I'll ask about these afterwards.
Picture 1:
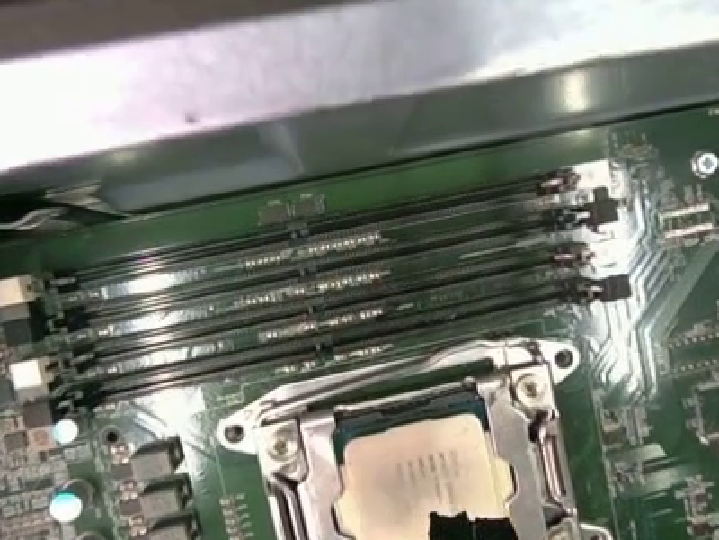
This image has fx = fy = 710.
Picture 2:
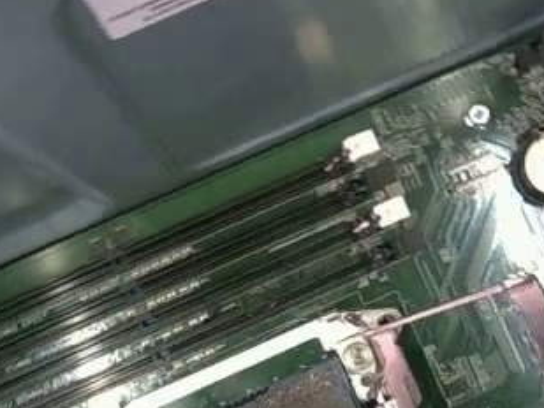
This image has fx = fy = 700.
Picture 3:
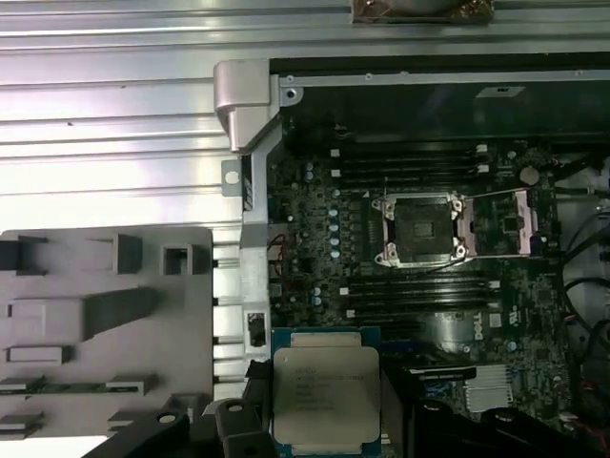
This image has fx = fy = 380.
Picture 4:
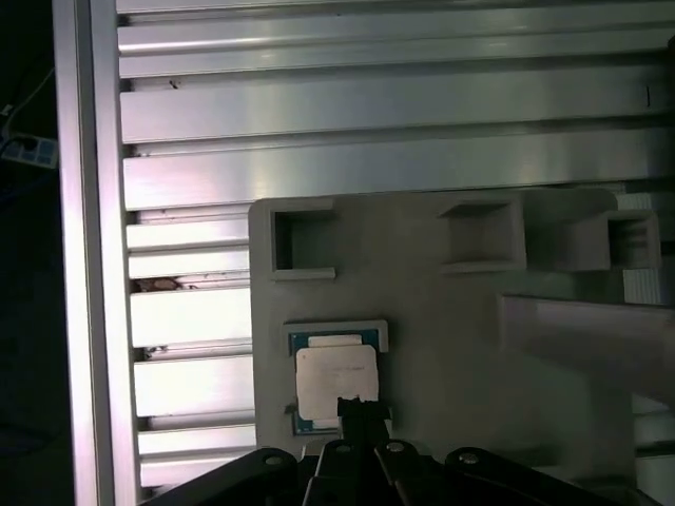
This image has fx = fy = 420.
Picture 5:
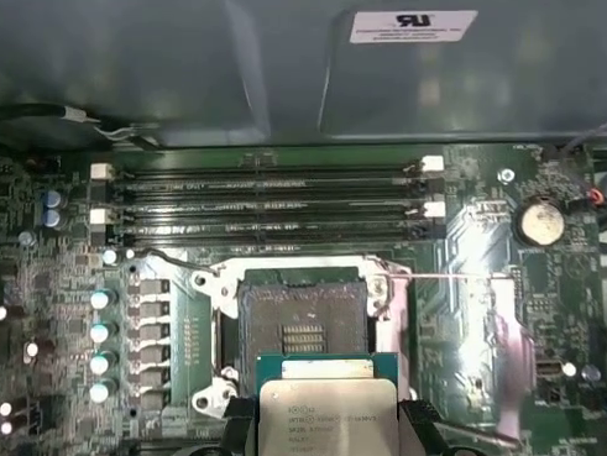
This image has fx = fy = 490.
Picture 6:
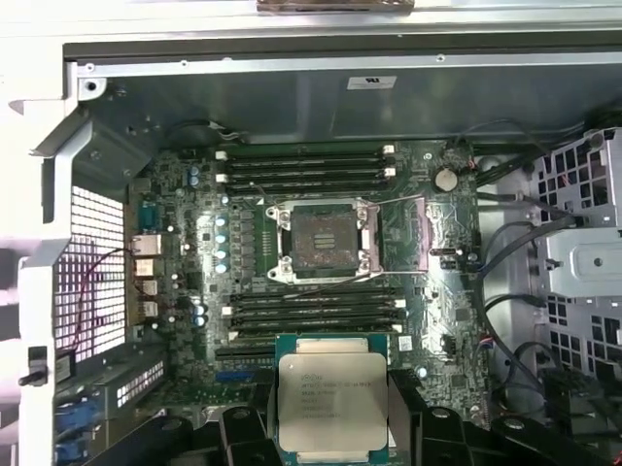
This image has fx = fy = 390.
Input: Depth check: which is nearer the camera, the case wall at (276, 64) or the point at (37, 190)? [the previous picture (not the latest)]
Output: the case wall at (276, 64)
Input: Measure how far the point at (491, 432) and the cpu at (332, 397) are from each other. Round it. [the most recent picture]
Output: 6cm
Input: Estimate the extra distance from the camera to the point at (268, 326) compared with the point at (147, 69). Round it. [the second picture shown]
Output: 8cm
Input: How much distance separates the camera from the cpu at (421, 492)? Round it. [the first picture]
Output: 20cm
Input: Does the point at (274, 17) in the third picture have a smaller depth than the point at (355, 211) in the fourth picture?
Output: nope
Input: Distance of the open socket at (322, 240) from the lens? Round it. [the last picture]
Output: 35cm
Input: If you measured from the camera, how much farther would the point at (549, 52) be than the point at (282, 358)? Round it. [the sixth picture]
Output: 6cm
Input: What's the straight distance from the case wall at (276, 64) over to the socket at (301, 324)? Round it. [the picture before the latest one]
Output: 12cm
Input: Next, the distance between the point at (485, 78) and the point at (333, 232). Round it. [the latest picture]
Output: 17cm
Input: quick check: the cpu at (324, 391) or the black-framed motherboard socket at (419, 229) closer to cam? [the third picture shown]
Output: the cpu
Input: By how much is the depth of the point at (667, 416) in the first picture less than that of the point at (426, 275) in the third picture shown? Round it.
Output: 18cm
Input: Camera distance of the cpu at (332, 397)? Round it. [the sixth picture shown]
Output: 14cm
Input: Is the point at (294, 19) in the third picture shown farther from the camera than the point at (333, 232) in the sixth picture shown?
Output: yep
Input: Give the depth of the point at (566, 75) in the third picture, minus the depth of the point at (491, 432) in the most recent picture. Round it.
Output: 14cm
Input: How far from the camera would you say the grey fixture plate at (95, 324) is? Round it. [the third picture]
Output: 27cm
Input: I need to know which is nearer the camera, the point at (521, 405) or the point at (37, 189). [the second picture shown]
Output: the point at (37, 189)
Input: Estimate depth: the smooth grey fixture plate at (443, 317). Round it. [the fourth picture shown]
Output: 24cm
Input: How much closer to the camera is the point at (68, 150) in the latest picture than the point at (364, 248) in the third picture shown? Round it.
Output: 17cm
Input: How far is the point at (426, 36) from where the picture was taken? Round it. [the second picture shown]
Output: 19cm
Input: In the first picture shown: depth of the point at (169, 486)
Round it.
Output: 20cm
